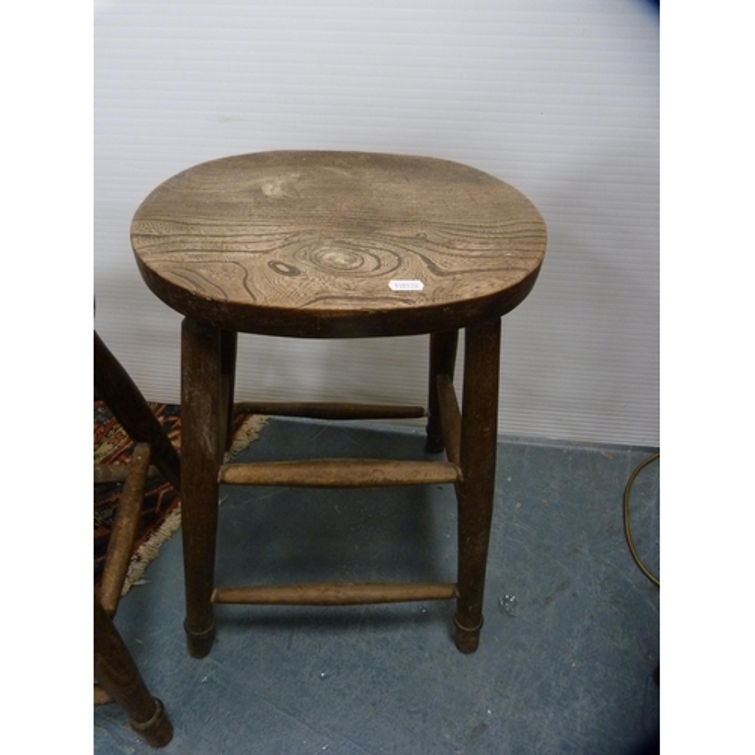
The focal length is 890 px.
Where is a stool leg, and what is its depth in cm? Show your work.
Pixel: (200, 471)
Edges: (200, 656), (203, 323)
Span in pixels = sqrt((203 - 200)^2 + (656 - 323)^2) = 333 px
Real span ≈ 37.4 cm
Depth = focal length * real span / span in pixels = 890 * 37.4 / 333 = 100.0 cm
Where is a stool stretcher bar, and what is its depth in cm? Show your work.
Pixel: (332, 595)
Edges: (212, 598), (456, 592)
Span in pixels = sqrt((456 - 212)^2 + (598 - 592)^2) = 244 px
Real span ≈ 29.9 cm
Depth = focal length * real span / span in pixels = 890 * 29.9 / 244 = 109.1 cm
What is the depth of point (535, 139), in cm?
123.8
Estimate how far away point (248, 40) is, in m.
1.197
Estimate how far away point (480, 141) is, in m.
1.244
